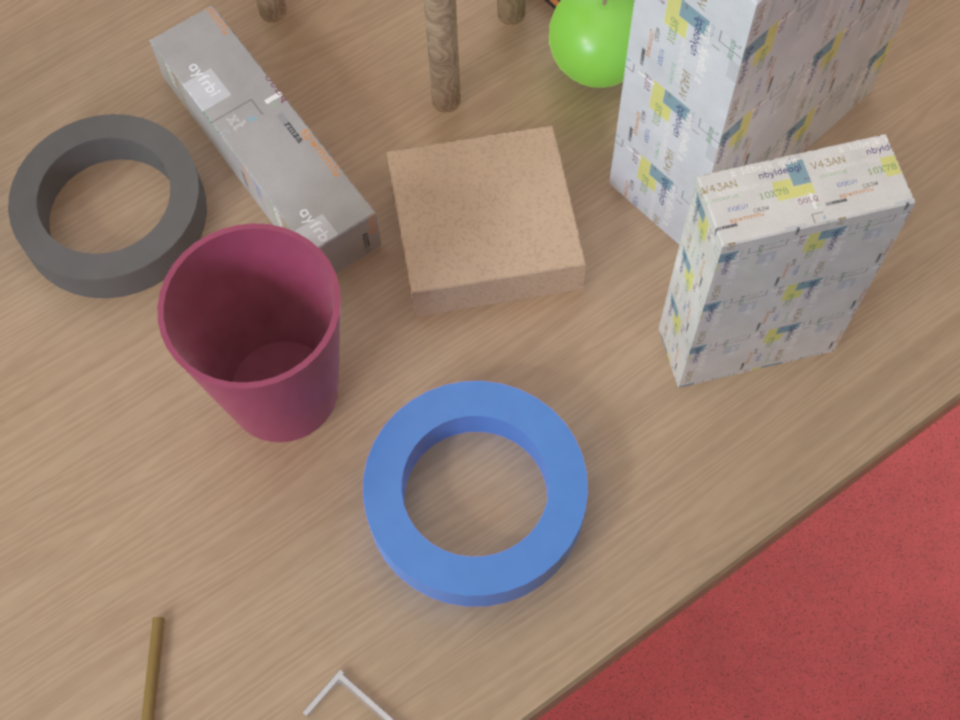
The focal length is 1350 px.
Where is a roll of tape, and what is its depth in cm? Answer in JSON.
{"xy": [82, 154], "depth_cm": 79.0}
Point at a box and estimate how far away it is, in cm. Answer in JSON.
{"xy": [265, 138], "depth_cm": 76.4}
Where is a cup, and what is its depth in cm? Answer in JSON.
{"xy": [257, 327], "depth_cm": 73.4}
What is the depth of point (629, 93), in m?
0.702
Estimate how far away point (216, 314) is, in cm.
70.1
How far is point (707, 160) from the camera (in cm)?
68.7
